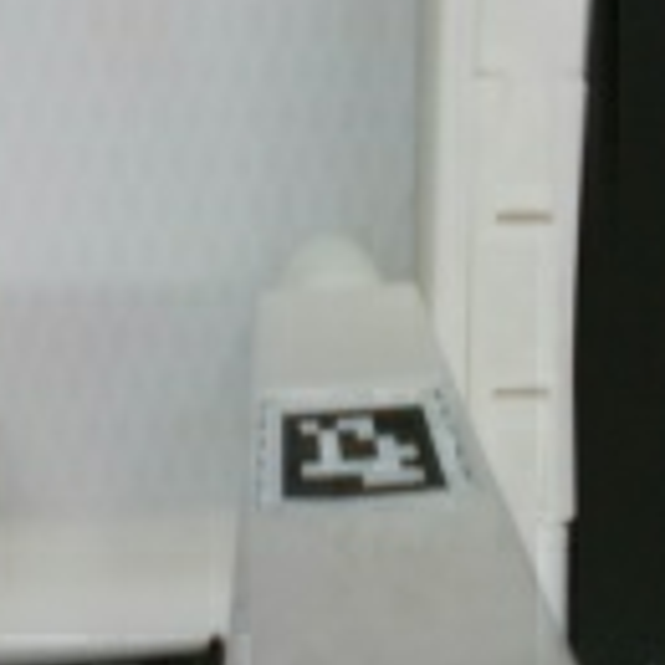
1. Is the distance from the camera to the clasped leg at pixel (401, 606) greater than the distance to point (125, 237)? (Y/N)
N
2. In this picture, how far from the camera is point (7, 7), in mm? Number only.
171
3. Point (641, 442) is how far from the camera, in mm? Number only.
194
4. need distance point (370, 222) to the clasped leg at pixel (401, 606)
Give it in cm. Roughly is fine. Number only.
11
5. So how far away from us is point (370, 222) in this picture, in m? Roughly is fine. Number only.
0.18
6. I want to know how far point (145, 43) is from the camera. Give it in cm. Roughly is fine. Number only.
17
